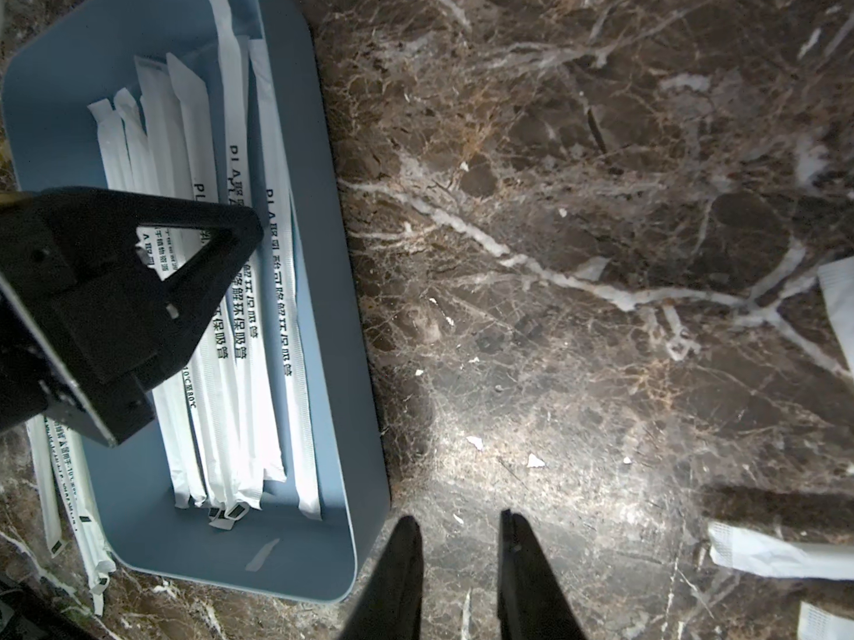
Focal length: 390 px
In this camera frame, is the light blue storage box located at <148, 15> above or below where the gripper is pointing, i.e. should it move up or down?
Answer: up
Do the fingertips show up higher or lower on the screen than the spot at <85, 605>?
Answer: higher
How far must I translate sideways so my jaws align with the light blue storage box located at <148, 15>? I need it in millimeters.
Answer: left by 149mm
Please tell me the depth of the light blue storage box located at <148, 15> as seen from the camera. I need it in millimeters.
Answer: 188mm
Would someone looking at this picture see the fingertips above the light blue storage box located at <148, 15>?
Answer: no
